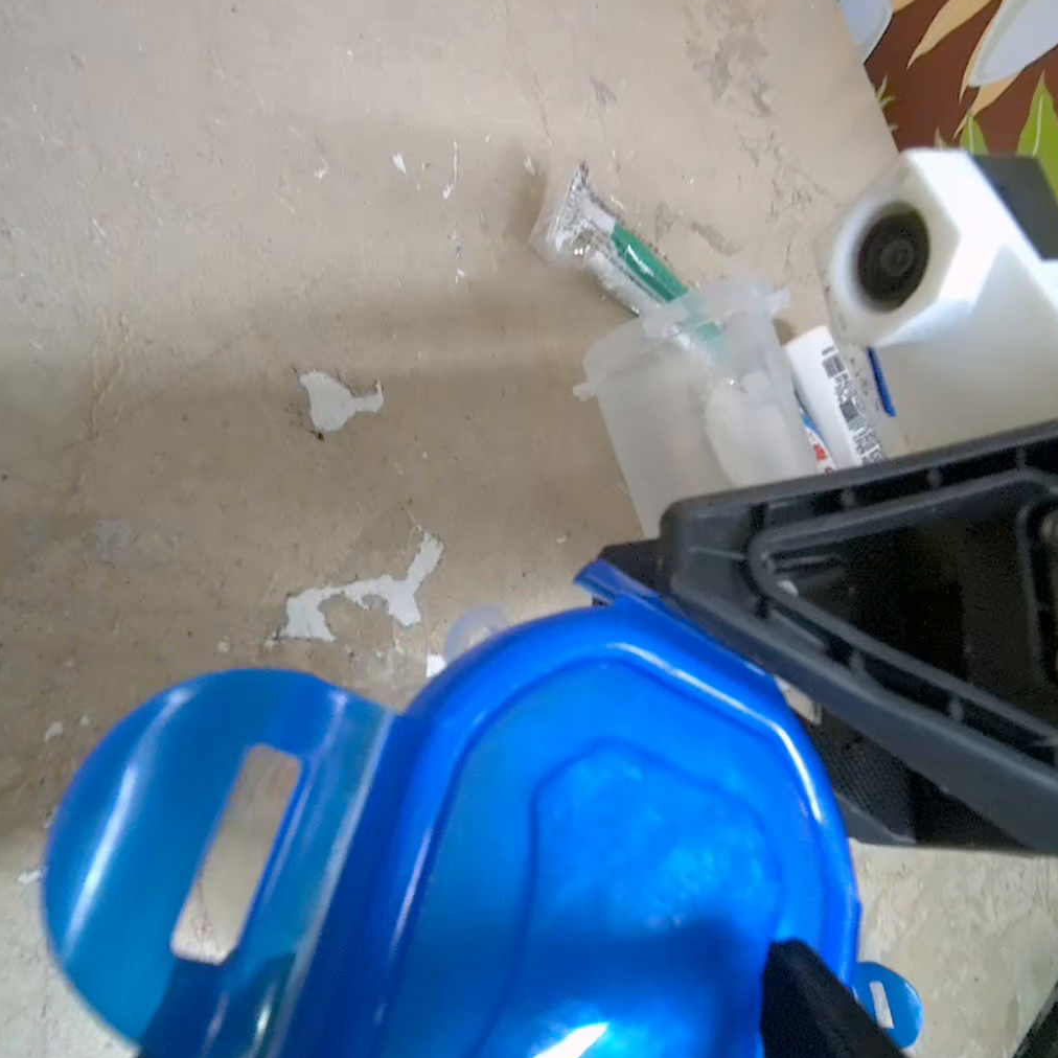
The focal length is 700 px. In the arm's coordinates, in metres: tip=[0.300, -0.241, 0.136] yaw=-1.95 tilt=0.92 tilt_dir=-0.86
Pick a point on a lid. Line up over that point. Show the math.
Lid: at (570, 889)
Spot straight below the gripper: (526, 984)
Gap right in the picture ≈ -0.003 m
Gap up in the picture ≈ 0.012 m
Picture right, in the arm's axes = (cos(yaw), sin(yaw)) = (cos(-1.95), sin(-1.95)) = (-0.370, -0.929)
Picture up, in the arm's axes = (-sin(yaw), cos(yaw)) = (0.929, -0.370)
Move = gap right × picture right + gap up × picture up = -0.003 × (-0.370, -0.929) + 0.012 × (0.929, -0.370) = (0.012, -0.002) m
Goal = tip + move = (0.300, -0.241) + (0.012, -0.002) = (0.312, -0.243) m
Distance to move = √(0.012² + (-0.002)²) = 0.012 m
Lined up before the move (within 0.02 m)? 0.012 < 0.02, so yes
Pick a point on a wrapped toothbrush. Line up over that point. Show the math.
Wrapped toothbrush: at (612, 246)
Spot straight below the gripper: (526, 984)
Gap right in the picture ≈ 0.110 m
Gap up in the picture ≈ 0.248 m
Picture right, in the arm's axes = (cos(yaw), sin(yaw)) = (cos(-1.95), sin(-1.95)) = (-0.370, -0.929)
Picture up, in the arm's axes = (-sin(yaw), cos(yaw)) = (0.929, -0.370)
Move = gap right × picture right + gap up × picture up = 0.110 × (-0.370, -0.929) + 0.248 × (0.929, -0.370) = (0.190, -0.194) m
Goal = tip + move = (0.300, -0.241) + (0.190, -0.194) = (0.490, -0.435) m
Distance to move = √(0.190² + (-0.194)²) = 0.272 m
Lined up before the move (within 0.02 m)? 0.272 ≥ 0.02, so no
